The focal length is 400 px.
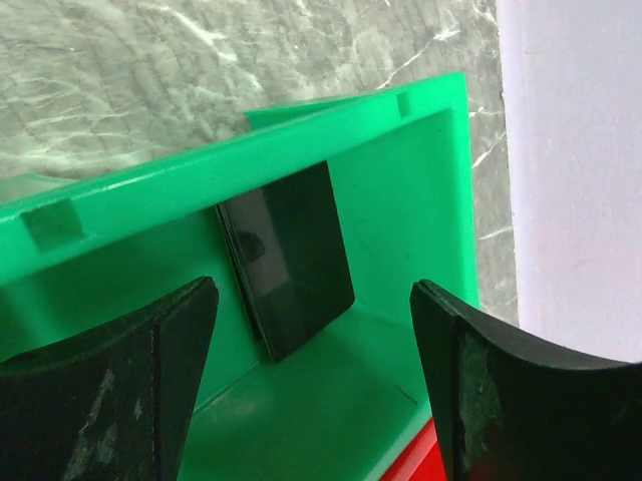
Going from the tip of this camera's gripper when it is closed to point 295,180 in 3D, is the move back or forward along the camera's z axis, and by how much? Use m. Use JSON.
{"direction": "forward", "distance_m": 0.020}

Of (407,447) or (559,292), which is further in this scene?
(559,292)

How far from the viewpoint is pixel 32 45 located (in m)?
0.114

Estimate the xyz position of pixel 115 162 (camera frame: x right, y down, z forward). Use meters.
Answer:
(-0.073, -0.026, 0.134)

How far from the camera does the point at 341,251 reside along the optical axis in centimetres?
19.4

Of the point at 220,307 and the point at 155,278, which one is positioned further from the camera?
the point at 220,307

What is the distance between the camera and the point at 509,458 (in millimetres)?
74

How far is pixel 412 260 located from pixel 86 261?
0.121m

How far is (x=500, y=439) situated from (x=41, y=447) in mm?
78

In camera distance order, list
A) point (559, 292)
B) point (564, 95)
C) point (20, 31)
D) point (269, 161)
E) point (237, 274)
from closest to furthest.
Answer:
point (269, 161) → point (20, 31) → point (237, 274) → point (564, 95) → point (559, 292)

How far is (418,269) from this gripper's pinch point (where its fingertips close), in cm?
4.4

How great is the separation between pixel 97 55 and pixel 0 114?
3.4 centimetres

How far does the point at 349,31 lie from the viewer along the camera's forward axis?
0.198 meters

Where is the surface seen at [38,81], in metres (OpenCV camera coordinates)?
(-0.087, -0.047, 0.117)

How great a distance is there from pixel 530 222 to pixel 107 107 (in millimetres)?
376

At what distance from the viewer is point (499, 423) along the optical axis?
0.242 ft

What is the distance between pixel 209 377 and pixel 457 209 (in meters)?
0.123

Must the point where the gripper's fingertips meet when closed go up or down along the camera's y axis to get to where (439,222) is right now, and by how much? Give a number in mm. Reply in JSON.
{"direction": "up", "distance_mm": 22}

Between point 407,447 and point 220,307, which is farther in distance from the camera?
point 220,307

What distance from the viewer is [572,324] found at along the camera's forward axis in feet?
1.341

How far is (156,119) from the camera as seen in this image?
5.56 inches

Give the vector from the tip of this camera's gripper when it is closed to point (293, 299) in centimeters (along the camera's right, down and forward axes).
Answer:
(-1.3, 1.1, 3.0)

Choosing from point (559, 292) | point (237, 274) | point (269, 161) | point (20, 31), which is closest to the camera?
point (269, 161)

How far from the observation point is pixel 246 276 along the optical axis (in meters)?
0.164

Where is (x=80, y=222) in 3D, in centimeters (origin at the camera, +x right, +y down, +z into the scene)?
(-3.9, -0.2, 6.1)

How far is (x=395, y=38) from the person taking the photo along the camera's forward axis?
0.223m

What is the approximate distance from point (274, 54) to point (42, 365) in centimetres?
14.6
